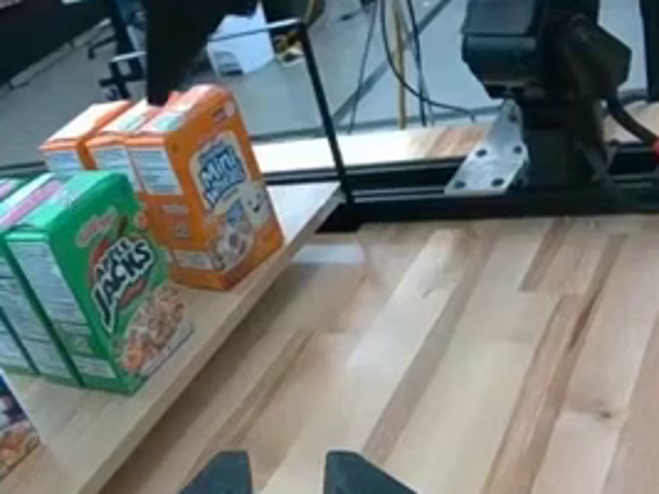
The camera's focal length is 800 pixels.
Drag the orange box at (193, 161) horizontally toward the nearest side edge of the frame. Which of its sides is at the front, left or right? left
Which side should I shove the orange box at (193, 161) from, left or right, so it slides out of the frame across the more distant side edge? left
